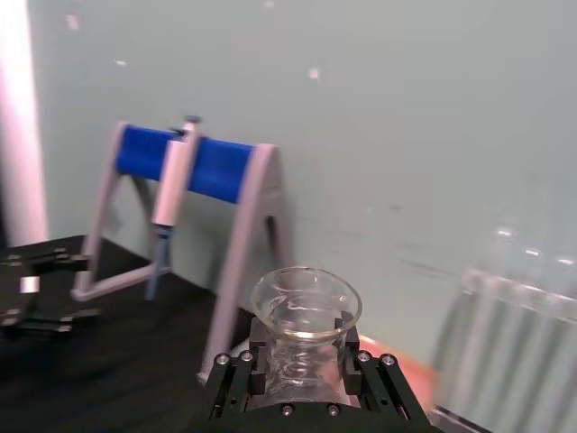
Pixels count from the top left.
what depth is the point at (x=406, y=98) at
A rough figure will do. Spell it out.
Thirty-eight centimetres
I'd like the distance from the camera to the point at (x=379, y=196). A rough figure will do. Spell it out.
Forty-one centimetres
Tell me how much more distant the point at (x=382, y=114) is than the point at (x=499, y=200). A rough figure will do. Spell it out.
Five centimetres
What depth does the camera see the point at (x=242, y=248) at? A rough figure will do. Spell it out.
Thirty-nine centimetres
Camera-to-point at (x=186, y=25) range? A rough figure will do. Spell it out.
Fifty-five centimetres
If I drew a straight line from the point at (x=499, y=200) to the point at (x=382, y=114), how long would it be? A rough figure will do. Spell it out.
Fifteen centimetres
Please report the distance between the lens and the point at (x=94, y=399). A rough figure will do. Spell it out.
Thirty-seven centimetres
